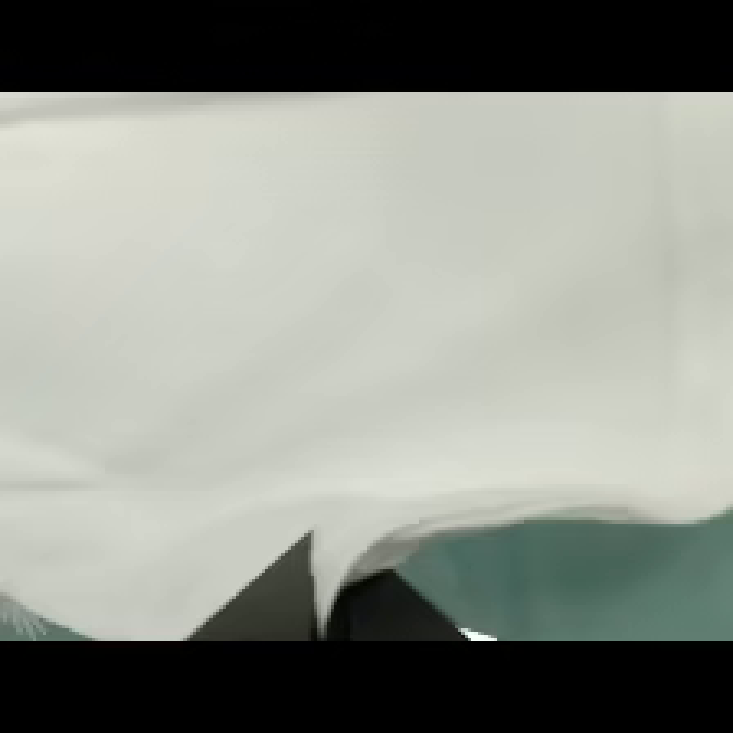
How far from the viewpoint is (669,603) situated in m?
0.232

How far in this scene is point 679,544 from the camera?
9.01 inches

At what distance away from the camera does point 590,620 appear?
24.7 centimetres

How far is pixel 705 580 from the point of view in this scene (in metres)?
0.225

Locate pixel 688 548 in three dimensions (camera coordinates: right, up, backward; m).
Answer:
(0.112, -0.043, -0.227)

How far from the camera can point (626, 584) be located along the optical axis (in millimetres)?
239

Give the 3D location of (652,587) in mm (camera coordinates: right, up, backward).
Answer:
(104, -56, -234)

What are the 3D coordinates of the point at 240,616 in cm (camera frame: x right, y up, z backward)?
(-1.4, -3.9, -13.9)

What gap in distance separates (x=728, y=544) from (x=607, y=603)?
0.042 metres

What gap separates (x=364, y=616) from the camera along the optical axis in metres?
0.143

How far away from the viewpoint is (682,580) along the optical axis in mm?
229

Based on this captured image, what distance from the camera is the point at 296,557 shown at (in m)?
0.174

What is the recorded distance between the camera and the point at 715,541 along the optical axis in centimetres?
22.3
